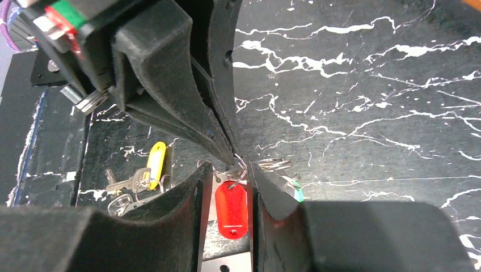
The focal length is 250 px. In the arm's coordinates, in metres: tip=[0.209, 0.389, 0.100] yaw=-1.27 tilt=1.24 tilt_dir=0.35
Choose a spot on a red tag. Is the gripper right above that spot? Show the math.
Red tag: at (231, 198)
Where the gripper would land: (235, 177)
Gap right in the image ~ -0.003 m
Gap up in the image ~ -0.015 m
Image right, in the arm's axes = (cos(yaw), sin(yaw)) = (cos(-1.27), sin(-1.27)) = (0.296, -0.955)
Image up, in the arm's axes = (-sin(yaw), cos(yaw)) = (0.955, 0.296)
Move = gap right * image right + gap up * image up = -0.003 * (0.296, -0.955) + (-0.015) * (0.955, 0.296) = (-0.015, -0.002) m
Target = tip + move = (0.209, 0.389) + (-0.015, -0.002) = (0.194, 0.387) m
Distance to move = sqrt((-0.015)**2 + (-0.002)**2) = 0.015 m
Lined up (within 0.02 m)? 0.015 < 0.02, so yes
